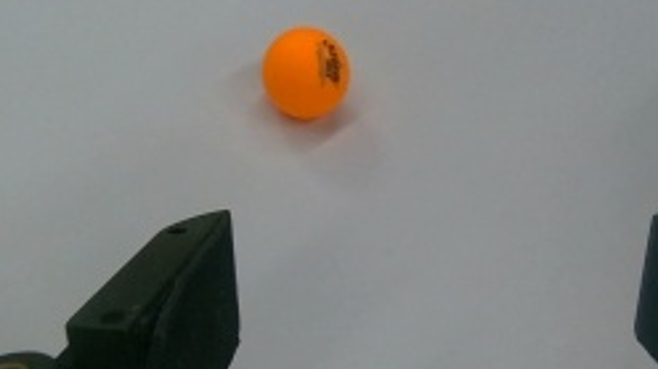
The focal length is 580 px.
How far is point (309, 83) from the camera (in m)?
0.250
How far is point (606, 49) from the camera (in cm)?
34.0
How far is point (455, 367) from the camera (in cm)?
22.5
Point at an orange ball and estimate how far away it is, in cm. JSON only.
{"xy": [306, 73], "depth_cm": 24.9}
